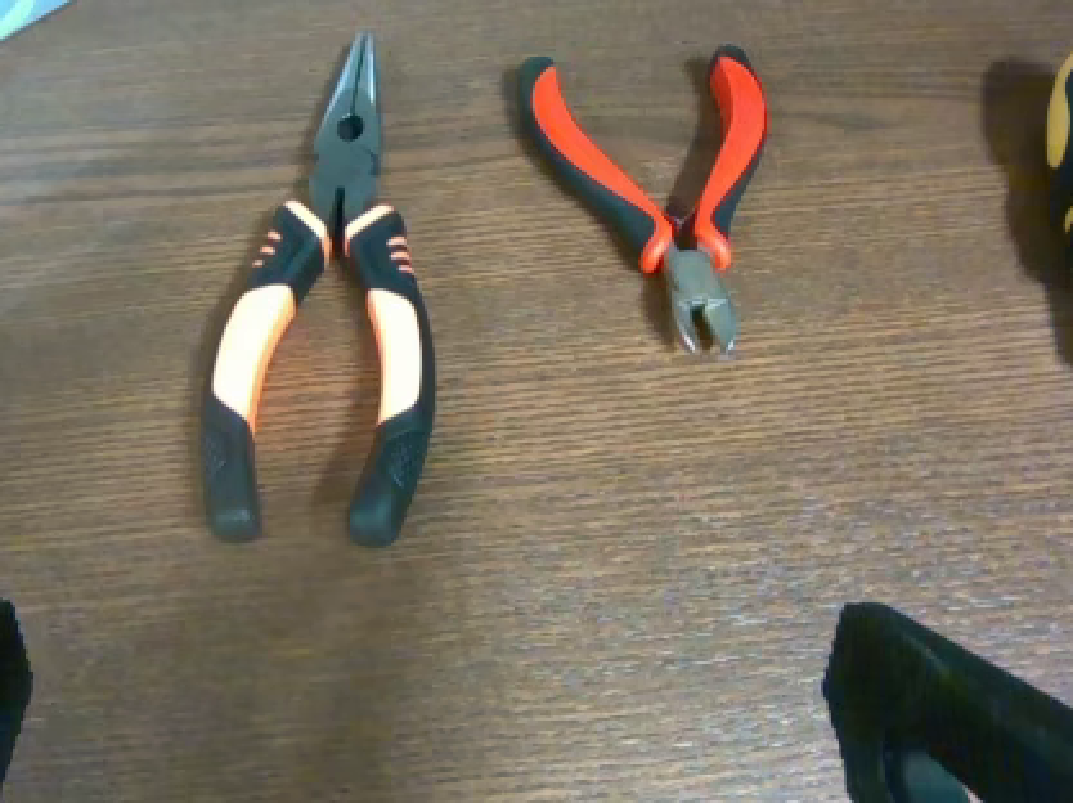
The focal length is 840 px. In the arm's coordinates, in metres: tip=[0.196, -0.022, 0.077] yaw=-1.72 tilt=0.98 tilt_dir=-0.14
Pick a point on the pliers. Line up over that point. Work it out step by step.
Pliers: pixel (356, 225)
Going straight down, the gripper lands at: (431, 734)
Error right in the picture ≈ -0.019 m
Error up in the picture ≈ 0.122 m
Picture right, in the arm's axes = (cos(yaw), sin(yaw)) = (cos(-1.72), sin(-1.72)) = (-0.149, -0.989)
Picture up, in the arm's axes = (-sin(yaw), cos(yaw)) = (0.989, -0.149)
Move = error right × picture right + error up × picture up = -0.019 × (-0.149, -0.989) + 0.122 × (0.989, -0.149) = (0.123, 0.001) m
Goal = tip + move = (0.196, -0.022) + (0.123, 0.001) = (0.319, -0.021) m
Distance to move = √(0.123² + 0.001²) = 0.123 m
Lined up already (within 0.02 m)? 0.123 ≥ 0.02, so no
